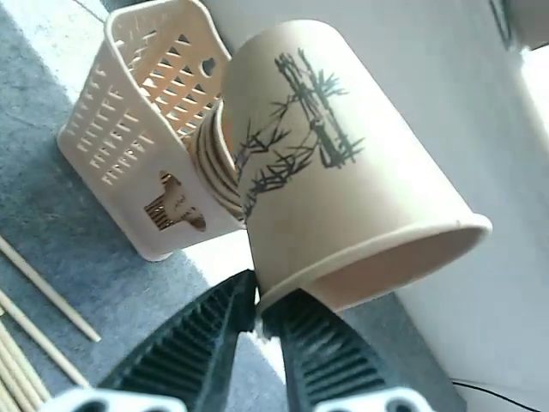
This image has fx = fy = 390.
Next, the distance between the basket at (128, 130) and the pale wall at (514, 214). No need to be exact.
36 centimetres

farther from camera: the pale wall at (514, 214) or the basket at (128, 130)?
the pale wall

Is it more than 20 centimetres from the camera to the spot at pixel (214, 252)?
yep

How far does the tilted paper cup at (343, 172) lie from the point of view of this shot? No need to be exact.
10 centimetres

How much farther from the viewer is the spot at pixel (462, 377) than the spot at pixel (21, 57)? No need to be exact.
26 centimetres

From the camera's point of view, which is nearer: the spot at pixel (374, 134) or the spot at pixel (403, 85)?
the spot at pixel (374, 134)

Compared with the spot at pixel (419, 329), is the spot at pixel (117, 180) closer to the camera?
yep

